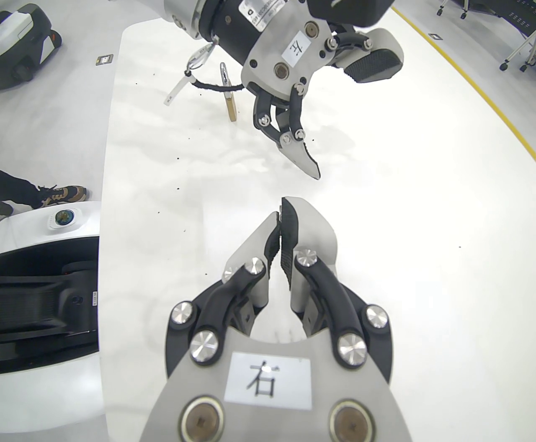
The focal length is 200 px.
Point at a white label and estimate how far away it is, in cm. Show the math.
Pixel: (296, 48)
Edges: (286, 61), (306, 35)
Apparent span = sqrt((306 - 286)**2 + (61 - 35)**2) = 33 px
True span ~ 2.6 cm
Distance = focal length * true span / apparent span = 200 * 2.6 / 33 = 15.8 cm
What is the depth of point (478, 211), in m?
0.220
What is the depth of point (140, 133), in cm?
26.9
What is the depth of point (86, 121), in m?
1.174
